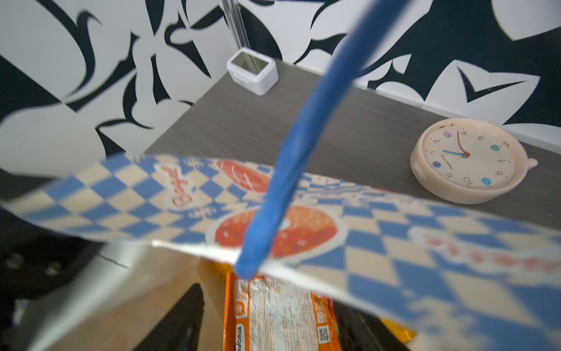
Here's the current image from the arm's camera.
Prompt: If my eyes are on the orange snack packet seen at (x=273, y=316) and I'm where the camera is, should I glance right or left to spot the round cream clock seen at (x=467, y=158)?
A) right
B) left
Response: A

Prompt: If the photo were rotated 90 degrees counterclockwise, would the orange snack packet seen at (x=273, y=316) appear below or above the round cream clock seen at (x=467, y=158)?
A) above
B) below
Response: B

